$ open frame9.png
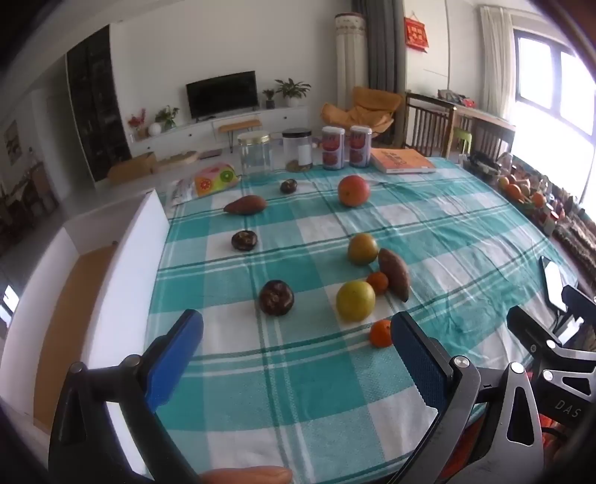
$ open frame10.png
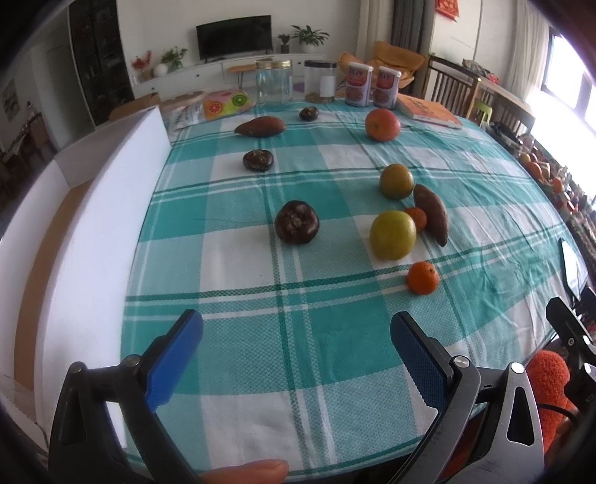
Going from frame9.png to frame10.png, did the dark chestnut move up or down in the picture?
up

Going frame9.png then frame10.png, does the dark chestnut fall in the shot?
no

